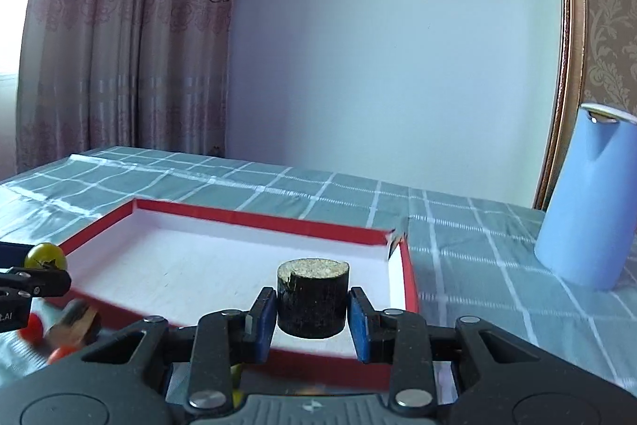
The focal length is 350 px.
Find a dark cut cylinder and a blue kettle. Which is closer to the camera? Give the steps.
Dark cut cylinder: pixel (314, 287), depth ≈ 12.8 cm
Blue kettle: pixel (587, 230), depth ≈ 34.0 cm
Comparison: 12.8 < 34.0
Answer: dark cut cylinder
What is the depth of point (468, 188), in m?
1.038
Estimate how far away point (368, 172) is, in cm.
120.1
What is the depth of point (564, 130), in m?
0.744
